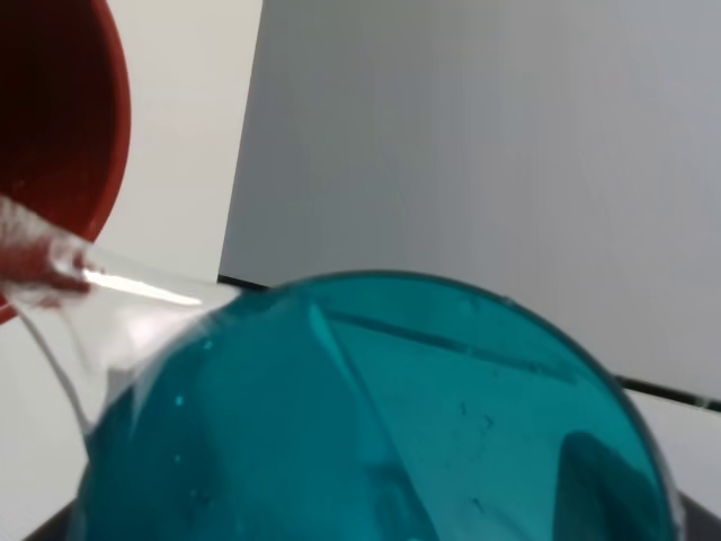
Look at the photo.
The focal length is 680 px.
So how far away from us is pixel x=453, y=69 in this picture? 37.1 cm
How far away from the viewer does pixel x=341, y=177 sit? 39.9 cm
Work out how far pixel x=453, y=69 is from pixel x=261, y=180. 13.6 cm
